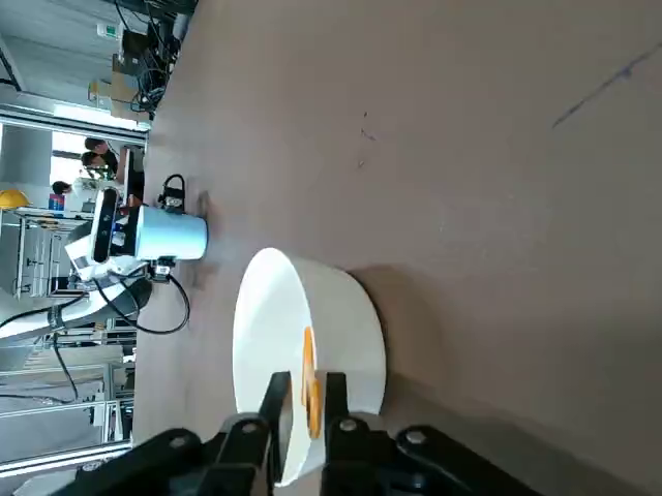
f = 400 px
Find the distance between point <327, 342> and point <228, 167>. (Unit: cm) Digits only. 36.4
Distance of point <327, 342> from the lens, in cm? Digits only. 16.8
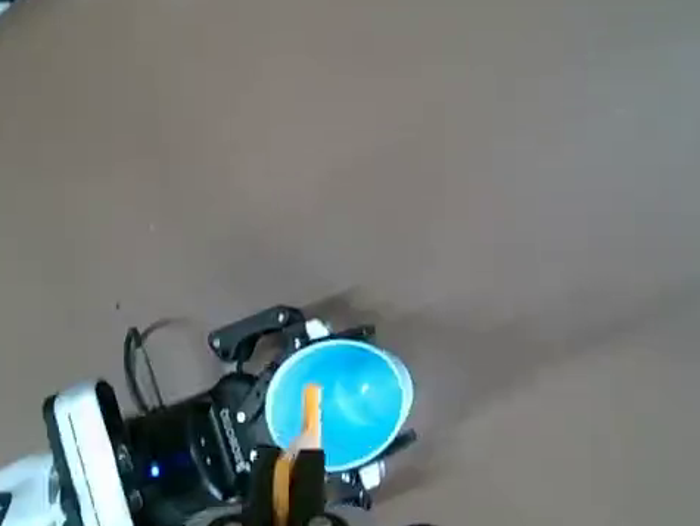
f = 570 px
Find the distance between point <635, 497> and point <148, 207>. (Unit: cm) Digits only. 39.9
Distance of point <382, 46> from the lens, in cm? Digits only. 40.5
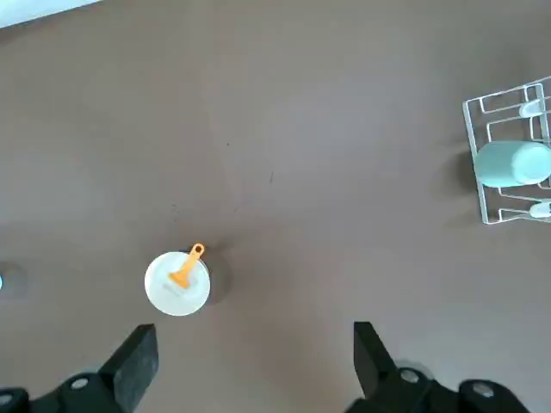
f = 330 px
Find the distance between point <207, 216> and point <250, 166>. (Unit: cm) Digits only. 12.6
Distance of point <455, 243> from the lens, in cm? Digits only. 62.5
